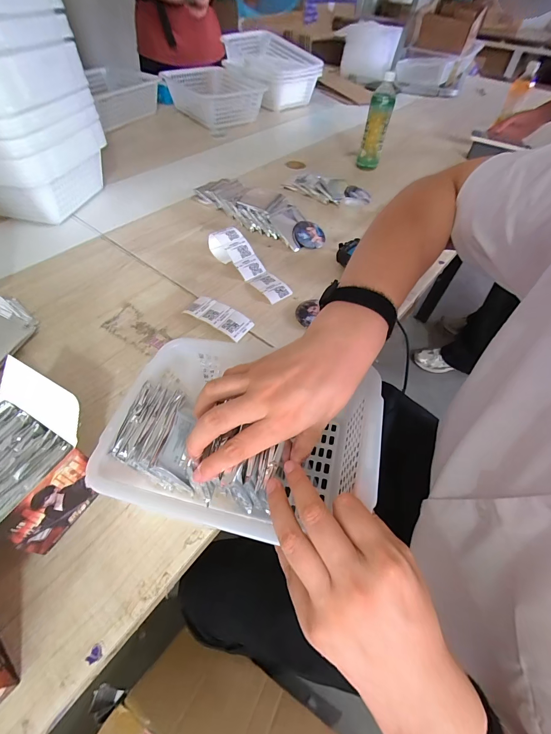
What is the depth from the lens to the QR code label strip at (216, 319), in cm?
53.8
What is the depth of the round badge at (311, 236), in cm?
69.3
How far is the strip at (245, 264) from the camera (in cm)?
60.5
